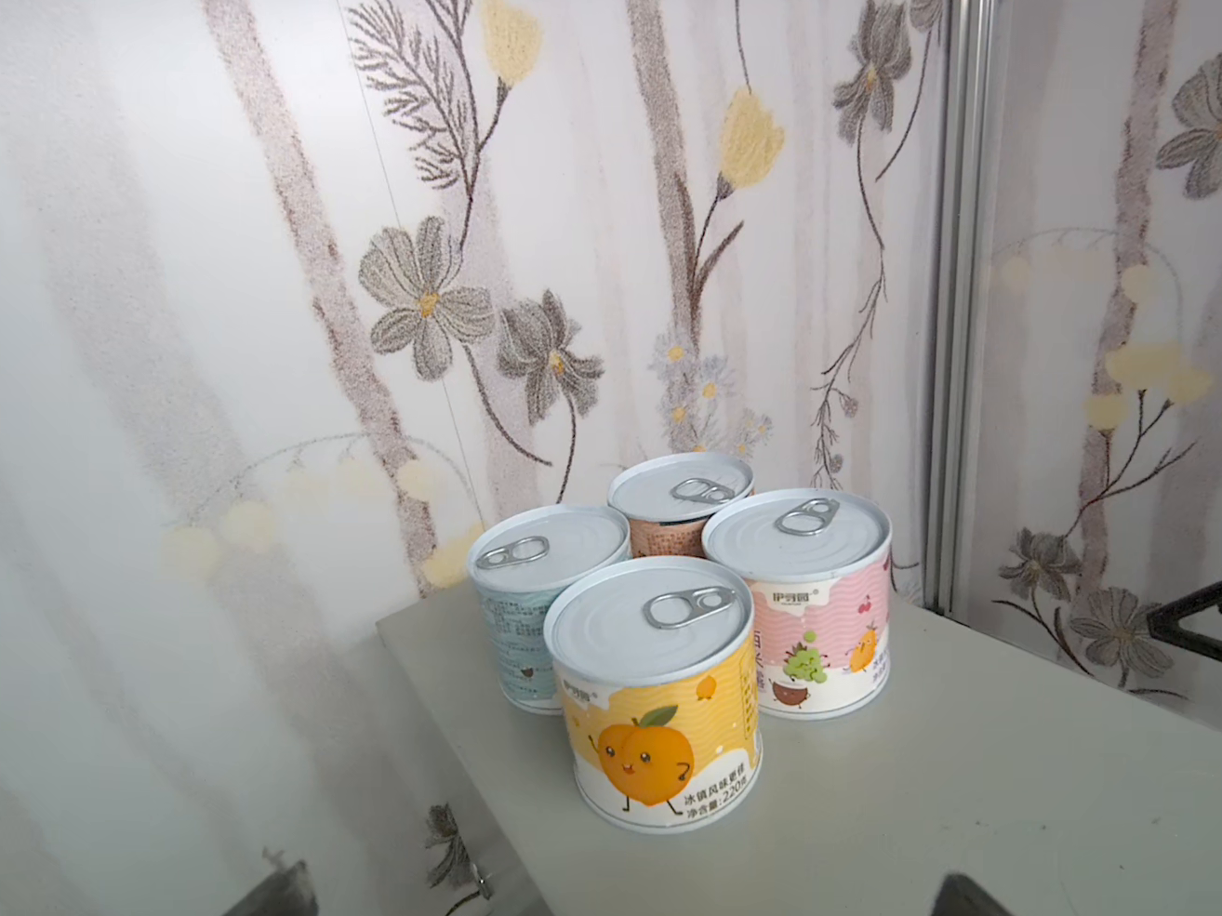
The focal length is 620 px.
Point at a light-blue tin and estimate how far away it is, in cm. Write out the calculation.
Position in the image: (543, 547)
Edges: (497, 668), (571, 506)
Size in pixels = √((571 − 497)² + (668 − 506)²) = 178 px
True size ≈ 7.9 cm
Depth = focal length × true size ÷ size in pixels = 620 × 7.9 ÷ 178 = 27.5 cm
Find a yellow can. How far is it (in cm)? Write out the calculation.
Position in the image: (648, 628)
Edges: (563, 707), (756, 683)
Size in pixels = √((756 − 563)² + (707 − 683)²) = 194 px
True size ≈ 6.5 cm
Depth = focal length × true size ÷ size in pixels = 620 × 6.5 ÷ 194 = 20.8 cm
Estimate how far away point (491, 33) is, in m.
0.429
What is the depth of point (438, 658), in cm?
32.9
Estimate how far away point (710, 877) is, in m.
0.199
